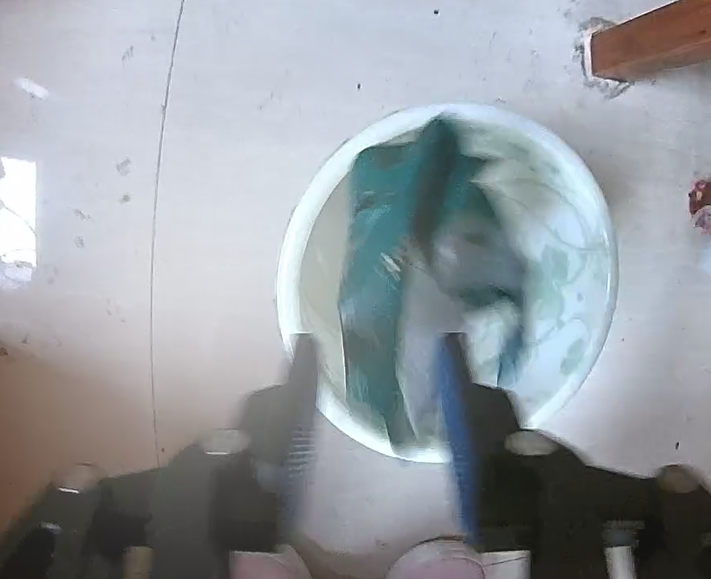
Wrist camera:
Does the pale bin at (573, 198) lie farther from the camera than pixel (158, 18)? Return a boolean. false
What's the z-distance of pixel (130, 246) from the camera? 13.4 inches
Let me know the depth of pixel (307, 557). 16.3 inches
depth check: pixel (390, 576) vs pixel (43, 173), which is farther pixel (390, 576)
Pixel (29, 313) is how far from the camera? 13.0 inches
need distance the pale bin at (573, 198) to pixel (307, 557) 15.0 inches
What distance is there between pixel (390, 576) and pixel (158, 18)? 20.9 inches
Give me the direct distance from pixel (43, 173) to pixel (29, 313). 4.3 inches
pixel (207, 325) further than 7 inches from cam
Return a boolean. true
